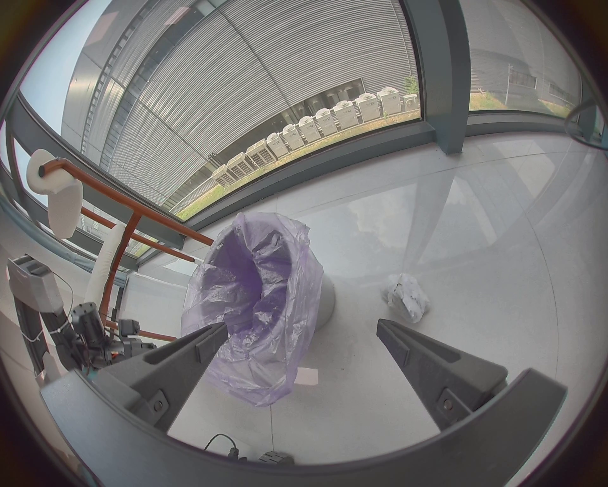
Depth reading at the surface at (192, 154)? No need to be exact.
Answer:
55 cm
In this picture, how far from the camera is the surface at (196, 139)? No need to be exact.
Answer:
49 cm
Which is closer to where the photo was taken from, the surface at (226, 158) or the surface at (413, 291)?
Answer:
the surface at (413, 291)
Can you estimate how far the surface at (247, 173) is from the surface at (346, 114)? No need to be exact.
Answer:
45 cm
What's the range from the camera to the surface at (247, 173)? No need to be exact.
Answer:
66 cm
